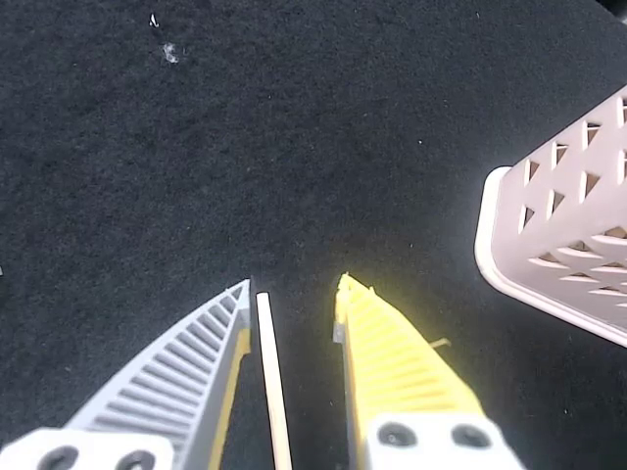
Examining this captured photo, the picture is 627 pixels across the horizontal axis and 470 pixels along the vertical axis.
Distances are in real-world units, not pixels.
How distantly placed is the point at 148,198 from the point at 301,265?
0.071m

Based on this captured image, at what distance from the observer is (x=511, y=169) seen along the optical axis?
232 millimetres

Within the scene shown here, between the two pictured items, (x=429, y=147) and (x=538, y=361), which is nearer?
(x=538, y=361)

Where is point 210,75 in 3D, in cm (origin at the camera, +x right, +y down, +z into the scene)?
(-4.5, -7.5, 22.1)

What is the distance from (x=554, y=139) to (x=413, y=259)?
85mm

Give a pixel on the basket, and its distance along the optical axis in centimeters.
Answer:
(557, 245), 17.7 centimeters

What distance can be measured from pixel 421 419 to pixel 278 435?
3.81 inches

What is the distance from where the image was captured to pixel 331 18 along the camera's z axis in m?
0.260

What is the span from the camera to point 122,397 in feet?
0.299

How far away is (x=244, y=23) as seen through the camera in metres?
0.241

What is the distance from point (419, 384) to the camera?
0.093 m

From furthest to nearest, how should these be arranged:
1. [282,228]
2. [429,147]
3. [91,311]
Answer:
[429,147] > [282,228] > [91,311]

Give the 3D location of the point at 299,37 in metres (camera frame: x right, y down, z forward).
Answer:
(-0.001, -0.105, 0.247)

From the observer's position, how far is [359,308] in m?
0.126

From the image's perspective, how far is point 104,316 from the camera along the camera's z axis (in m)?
0.166

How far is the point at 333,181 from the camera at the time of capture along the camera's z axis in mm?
216

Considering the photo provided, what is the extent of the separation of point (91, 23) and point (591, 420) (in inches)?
11.74

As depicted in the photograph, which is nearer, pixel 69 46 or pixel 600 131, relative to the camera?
pixel 600 131
